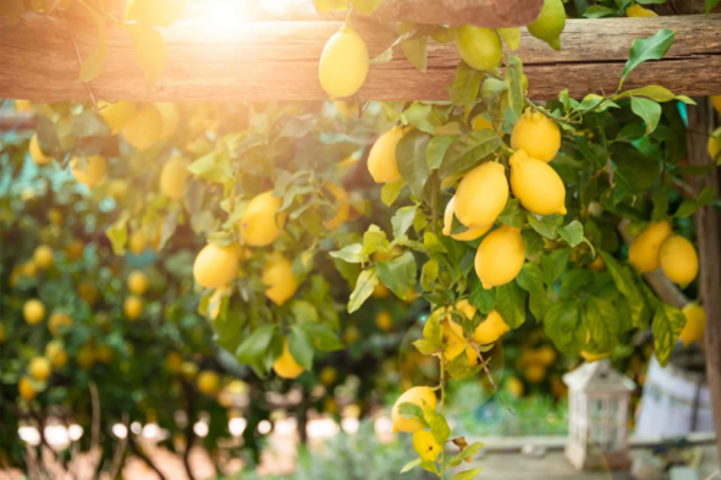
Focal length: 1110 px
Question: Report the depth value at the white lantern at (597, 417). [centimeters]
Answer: 277.3 centimeters.

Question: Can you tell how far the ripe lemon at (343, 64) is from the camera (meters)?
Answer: 1.377 meters.

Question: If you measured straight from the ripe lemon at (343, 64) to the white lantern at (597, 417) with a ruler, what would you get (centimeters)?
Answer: 166.0 centimeters.

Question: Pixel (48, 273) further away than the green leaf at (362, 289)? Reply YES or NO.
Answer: YES.

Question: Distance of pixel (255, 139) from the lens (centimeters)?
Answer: 188.1 centimeters.

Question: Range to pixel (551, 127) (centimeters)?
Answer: 141.9 centimeters.

